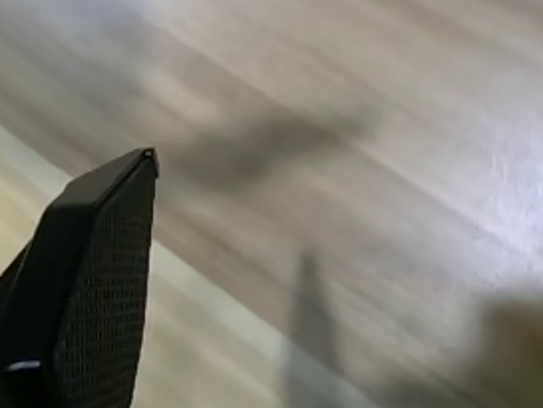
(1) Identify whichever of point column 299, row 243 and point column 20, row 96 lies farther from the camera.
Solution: point column 20, row 96
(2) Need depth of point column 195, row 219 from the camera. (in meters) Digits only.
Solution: 0.265
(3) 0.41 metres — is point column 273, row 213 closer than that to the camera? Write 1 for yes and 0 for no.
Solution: 1
